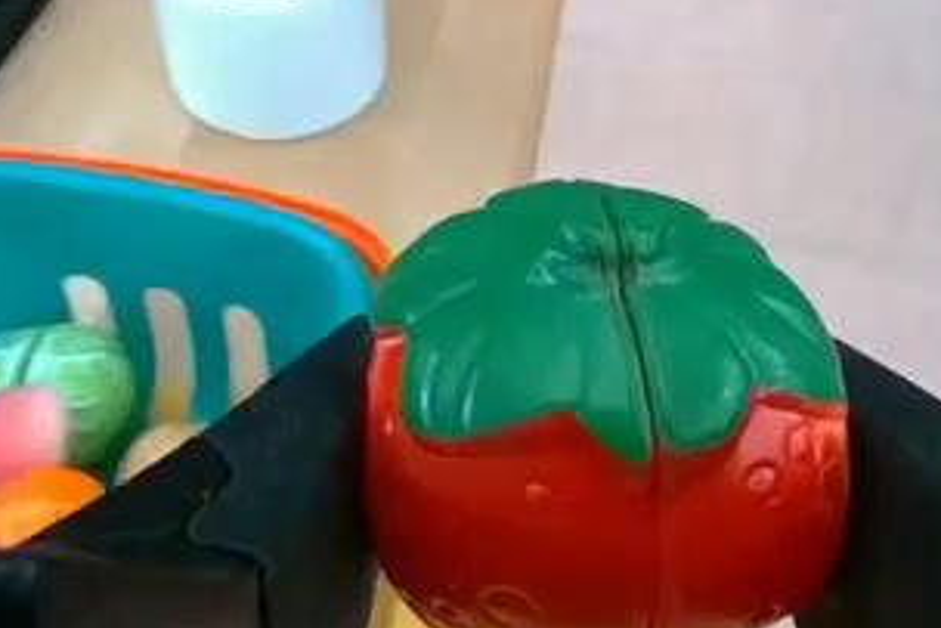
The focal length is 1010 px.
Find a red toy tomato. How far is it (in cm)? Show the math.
Pixel: (608, 431)
Edges: (372, 425), (846, 425)
Size in the image = 846 − 372 = 474 px
Physical size ≈ 3.8 cm
Depth = focal length × physical size ÷ size in the image = 1010 × 3.8 ÷ 474 = 8.1 cm
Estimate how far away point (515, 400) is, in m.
0.076
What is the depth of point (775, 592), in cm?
7.8
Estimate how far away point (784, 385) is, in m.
0.078
